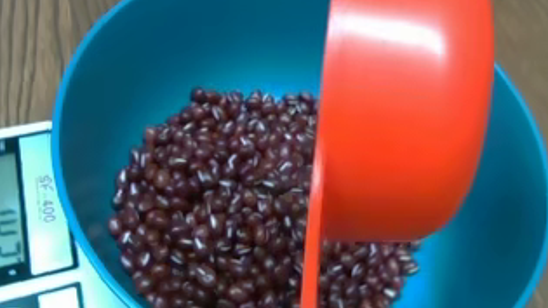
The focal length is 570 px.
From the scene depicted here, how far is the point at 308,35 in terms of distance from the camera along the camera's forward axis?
0.825 ft

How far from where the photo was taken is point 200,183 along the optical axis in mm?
214

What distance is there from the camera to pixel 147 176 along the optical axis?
0.214 meters

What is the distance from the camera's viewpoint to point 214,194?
0.213m

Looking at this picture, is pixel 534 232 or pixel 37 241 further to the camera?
pixel 37 241

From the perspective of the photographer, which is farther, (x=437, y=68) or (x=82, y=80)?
(x=82, y=80)

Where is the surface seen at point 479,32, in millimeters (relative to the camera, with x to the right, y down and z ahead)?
(38, -22, 102)

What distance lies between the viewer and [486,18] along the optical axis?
0.104 metres

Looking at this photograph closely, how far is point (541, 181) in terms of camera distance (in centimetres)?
19.2

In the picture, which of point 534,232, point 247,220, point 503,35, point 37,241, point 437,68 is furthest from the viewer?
point 503,35

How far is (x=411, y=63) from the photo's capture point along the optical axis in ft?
0.322

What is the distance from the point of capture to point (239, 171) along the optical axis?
0.225 meters

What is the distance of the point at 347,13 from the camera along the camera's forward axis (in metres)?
0.100

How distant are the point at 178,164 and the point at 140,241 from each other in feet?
0.106

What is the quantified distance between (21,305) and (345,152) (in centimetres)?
17.1

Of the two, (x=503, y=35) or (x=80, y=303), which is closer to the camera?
(x=80, y=303)

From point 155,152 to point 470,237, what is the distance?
0.420ft

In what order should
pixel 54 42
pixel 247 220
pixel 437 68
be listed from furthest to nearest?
pixel 54 42, pixel 247 220, pixel 437 68

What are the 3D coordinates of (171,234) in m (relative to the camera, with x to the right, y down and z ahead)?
(-0.036, 0.028, 0.202)

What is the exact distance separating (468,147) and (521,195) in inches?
4.55

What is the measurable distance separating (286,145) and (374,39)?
0.148m

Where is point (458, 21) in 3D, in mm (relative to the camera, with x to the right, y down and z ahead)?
(34, -24, 101)

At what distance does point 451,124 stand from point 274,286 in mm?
122
